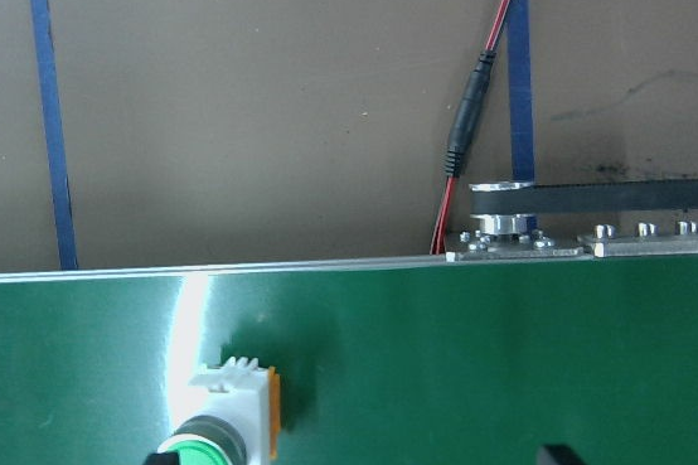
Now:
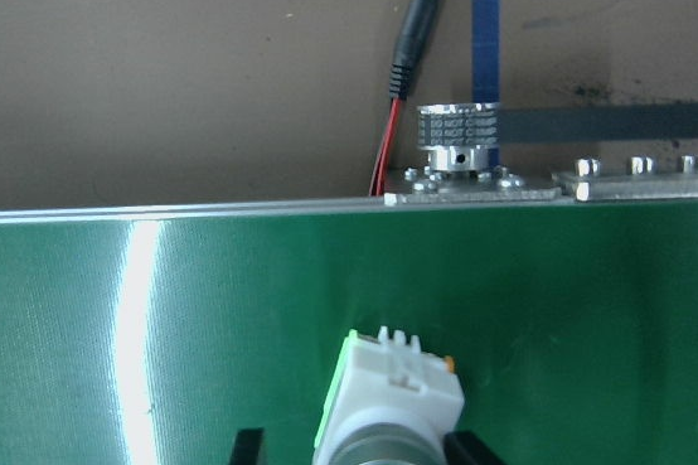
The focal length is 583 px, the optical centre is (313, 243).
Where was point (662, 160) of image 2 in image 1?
[664, 225]
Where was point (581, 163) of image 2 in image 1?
[599, 228]
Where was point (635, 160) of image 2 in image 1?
[641, 225]
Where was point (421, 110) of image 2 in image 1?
[472, 187]
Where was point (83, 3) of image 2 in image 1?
[205, 108]
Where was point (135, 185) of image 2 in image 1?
[240, 247]
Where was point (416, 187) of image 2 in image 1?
[470, 247]
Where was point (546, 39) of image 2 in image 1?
[571, 128]
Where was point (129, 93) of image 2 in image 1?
[238, 175]
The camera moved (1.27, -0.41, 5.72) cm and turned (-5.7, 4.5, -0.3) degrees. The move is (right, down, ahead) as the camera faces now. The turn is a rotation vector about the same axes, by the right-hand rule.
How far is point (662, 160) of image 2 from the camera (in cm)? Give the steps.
In image 1: (664, 225)
Lens distortion: small
With the camera's turn undone = (664, 225) rotated by (5.7, -4.5, 0.3) degrees = (607, 170)
Shift in x = 607 - 662 = -55 px
Pixels from centre = 607 - 313 = 294 px
Depth = (focal length · move right - pixels from centre · move ahead) / shift = (583 · 1.27 - 294 · 5.72) / (-55) = (740.41 - 1681.68) / (-55) = -941.27 / (-55) = 17.1 cm
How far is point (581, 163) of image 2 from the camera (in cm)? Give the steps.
In image 1: (599, 228)
Lens distortion: small
With the camera's turn undone = (599, 228) rotated by (5.7, -4.5, 0.3) degrees = (546, 172)
Shift in x = 546 - 581 = -35 px
Pixels from centre = 546 - 313 = 233 px
Depth = (focal length · move right - pixels from centre · move ahead) / shift = (583 · 1.27 - 233 · 5.72) / (-35) = (740.41 - 1332.76) / (-35) = -592.35 / (-35) = 16.9 cm
